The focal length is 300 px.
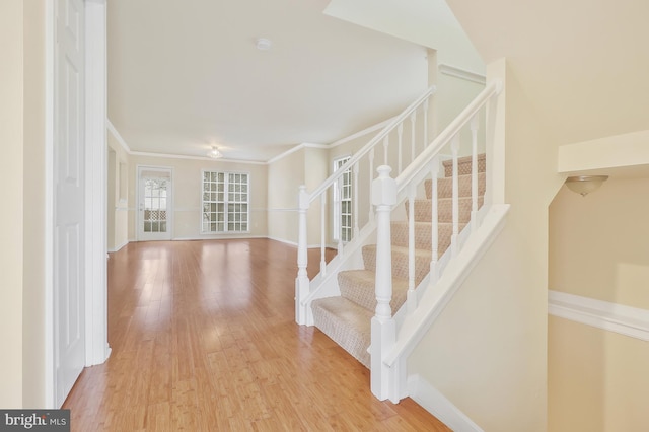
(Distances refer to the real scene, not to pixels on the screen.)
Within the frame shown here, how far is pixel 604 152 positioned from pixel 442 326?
1.32m

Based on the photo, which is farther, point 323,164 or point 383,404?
point 323,164

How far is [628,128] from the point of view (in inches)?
60.4

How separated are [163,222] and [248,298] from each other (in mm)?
6199

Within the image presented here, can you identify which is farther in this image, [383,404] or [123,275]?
[123,275]

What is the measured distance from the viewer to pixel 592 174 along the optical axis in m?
1.82

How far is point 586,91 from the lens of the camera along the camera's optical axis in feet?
4.88

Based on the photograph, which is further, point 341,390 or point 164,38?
point 164,38

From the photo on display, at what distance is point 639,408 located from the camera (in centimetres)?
189

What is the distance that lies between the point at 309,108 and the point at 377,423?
411 centimetres

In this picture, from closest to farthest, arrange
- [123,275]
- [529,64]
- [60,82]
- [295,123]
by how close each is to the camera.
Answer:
[60,82]
[529,64]
[123,275]
[295,123]

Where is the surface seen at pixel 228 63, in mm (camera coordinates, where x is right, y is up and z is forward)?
(-1004, 1599, 3125)

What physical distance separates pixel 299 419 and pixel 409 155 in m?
3.97

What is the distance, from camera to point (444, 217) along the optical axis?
7.40 ft

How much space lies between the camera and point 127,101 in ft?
13.7

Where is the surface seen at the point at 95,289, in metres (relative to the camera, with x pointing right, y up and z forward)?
(-1.22, -0.39, 1.60)

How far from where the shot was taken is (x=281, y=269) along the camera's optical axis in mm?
4289

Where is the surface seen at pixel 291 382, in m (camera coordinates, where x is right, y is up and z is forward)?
(-0.16, -0.83, 1.48)

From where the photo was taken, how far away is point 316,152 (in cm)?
676

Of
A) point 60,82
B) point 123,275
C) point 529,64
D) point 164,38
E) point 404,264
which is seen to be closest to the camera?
point 60,82

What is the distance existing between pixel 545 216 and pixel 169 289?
3.35m

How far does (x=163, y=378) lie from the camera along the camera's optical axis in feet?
4.93

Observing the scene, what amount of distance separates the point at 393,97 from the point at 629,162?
2949 mm
